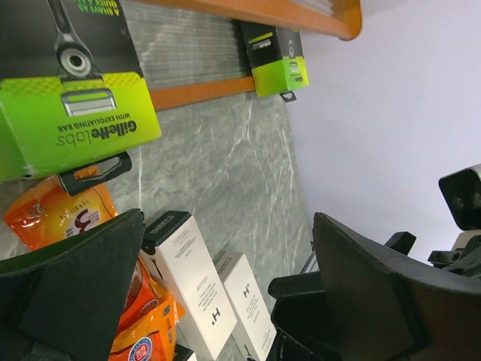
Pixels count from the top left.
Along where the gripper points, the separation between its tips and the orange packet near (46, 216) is 3.1 cm.
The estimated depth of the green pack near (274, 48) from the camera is 42.5 cm.
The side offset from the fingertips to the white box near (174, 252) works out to 5.9 cm to the left.
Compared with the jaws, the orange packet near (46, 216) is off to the left.
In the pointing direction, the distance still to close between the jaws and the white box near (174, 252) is 5.0 cm.
